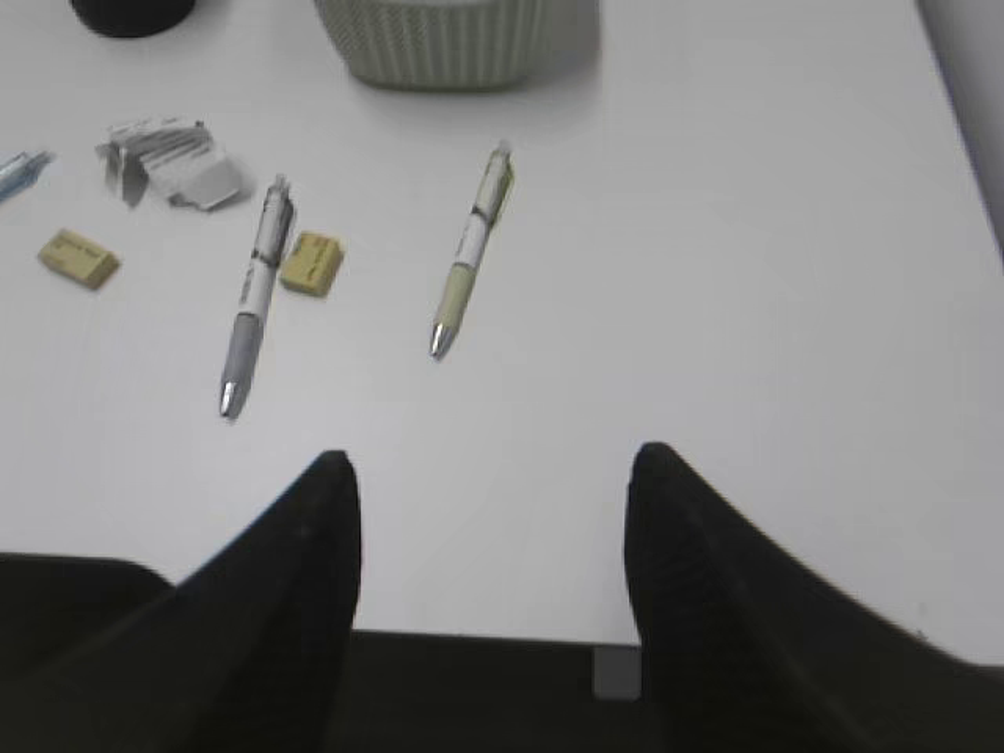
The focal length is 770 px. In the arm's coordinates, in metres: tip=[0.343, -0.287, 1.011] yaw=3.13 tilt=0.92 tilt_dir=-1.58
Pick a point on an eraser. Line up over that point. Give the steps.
Eraser: pixel (68, 254)
Going straight down, the gripper lands at: (496, 671)
Offset right in the picture ≈ -0.214 m
Offset up in the picture ≈ 0.199 m
Picture right, in the arm's axes = (cos(yaw), sin(yaw)) = (cos(3.13), sin(3.13)) = (-1.000, 0.012)
Picture up, in the arm's axes = (-sin(yaw), cos(yaw)) = (-0.012, -1.000)
Move = offset right × picture right + offset up × picture up = -0.214 × (-1.000, 0.012) + 0.199 × (-0.012, -1.000) = (0.212, -0.202) m
Target = tip + move = (0.343, -0.287) + (0.212, -0.202) = (0.555, -0.489) m
Length of the move = √(0.212² + (-0.202)²) = 0.293 m
Lined up before the move (within 0.02 m)? 0.293 ≥ 0.02, so no
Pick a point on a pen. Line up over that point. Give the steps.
Pen: pixel (276, 212)
Going straight down, the gripper lands at: (496, 671)
Offset right in the picture ≈ -0.114 m
Offset up in the picture ≈ 0.227 m
Picture right, in the arm's axes = (cos(yaw), sin(yaw)) = (cos(3.13), sin(3.13)) = (-1.000, 0.012)
Picture up, in the arm's axes = (-sin(yaw), cos(yaw)) = (-0.012, -1.000)
Move = offset right × picture right + offset up × picture up = -0.114 × (-1.000, 0.012) + 0.227 × (-0.012, -1.000) = (0.111, -0.228) m
Target = tip + move = (0.343, -0.287) + (0.111, -0.228) = (0.454, -0.515) m
Length of the move = √(0.111² + (-0.228)²) = 0.254 m
Lined up before the move (within 0.02 m)? 0.254 ≥ 0.02, so no
